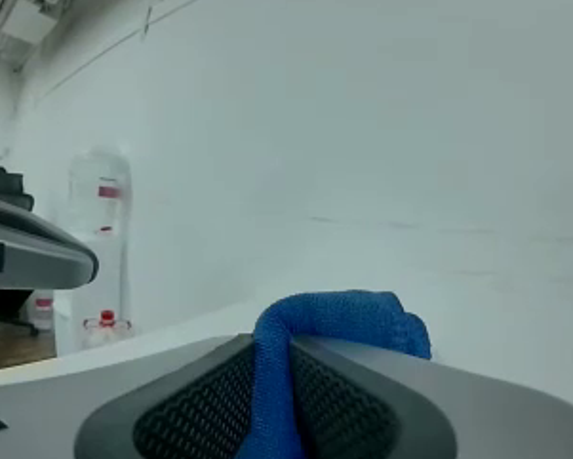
> distance from camera to the point at (276, 174)? A rough figure will do.
Approximately 96 centimeters.
> Let me know whether the point at (395, 193) is farther from the camera than 200 centimeters.
Nope.
> At what distance from the camera does the point at (524, 332) appear? A rough figure will do.
Approximately 59 centimeters.
> What depth does the camera see the point at (179, 246) at? A rough figure will do.
Approximately 122 centimeters.
